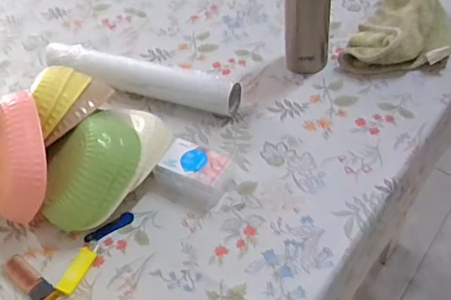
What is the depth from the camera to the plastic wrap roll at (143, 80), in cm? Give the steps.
Edge pixels: (45, 51), (239, 101)
Physical size across the view ≈ 28.8 cm
Size in the image = sqrt((239 - 45)^2 + (101 - 51)^2) = 200 px
Focal length ≈ 490 px
Distance from the camera = focal length * physical size / size in the image = 490 * 28.8 / 200 = 70.6 cm
